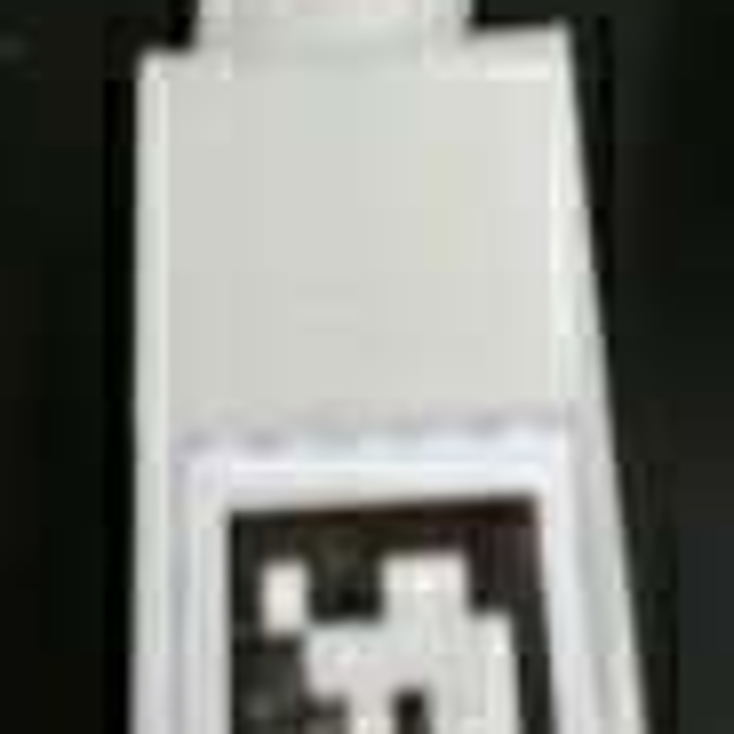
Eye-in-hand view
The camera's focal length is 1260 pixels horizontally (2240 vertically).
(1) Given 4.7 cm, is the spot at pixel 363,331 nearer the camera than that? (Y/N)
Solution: N
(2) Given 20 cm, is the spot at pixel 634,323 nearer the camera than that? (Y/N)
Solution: Y
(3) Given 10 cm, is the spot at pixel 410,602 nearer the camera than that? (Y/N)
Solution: Y
